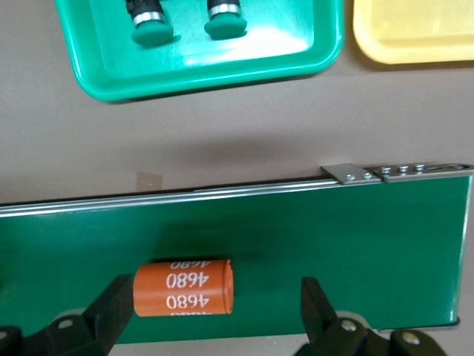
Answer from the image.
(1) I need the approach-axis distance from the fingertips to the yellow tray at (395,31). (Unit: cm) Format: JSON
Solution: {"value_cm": 12.7}
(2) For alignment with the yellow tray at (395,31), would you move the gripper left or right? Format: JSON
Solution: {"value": "right"}
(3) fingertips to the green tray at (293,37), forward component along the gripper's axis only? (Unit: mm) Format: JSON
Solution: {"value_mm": 134}
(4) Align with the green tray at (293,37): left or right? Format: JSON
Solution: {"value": "right"}
